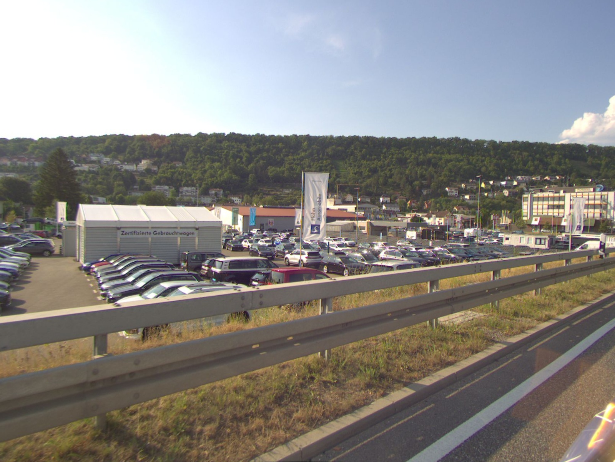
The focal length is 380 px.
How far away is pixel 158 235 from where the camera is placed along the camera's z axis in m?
33.6

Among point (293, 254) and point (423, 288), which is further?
point (293, 254)

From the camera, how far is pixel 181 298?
12.9m

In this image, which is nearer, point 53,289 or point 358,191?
point 53,289

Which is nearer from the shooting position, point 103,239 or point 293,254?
point 103,239

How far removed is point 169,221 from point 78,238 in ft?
33.4

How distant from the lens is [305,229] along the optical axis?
23.6 meters

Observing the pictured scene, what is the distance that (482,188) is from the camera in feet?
168

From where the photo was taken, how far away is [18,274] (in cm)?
2431

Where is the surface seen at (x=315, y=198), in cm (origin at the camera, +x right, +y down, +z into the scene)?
(50, -190, 2330)

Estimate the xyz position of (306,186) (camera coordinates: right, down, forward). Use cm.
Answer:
(-6, -261, 2339)

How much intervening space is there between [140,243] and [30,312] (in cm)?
1675

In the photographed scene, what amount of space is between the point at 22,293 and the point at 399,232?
221 feet

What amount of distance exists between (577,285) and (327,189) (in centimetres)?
1574

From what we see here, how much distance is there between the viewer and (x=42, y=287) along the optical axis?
22.3 m

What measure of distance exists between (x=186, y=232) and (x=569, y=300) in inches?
1261

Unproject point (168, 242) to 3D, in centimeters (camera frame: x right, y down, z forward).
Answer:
(-1246, 97, 3413)

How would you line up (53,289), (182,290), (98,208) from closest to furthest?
(182,290) → (53,289) → (98,208)

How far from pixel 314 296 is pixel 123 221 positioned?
21204mm

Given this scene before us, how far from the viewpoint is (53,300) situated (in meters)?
18.9

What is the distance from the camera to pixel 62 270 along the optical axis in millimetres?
30184

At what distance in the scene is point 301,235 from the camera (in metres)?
23.4

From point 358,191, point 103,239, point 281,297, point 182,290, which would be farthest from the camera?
point 358,191
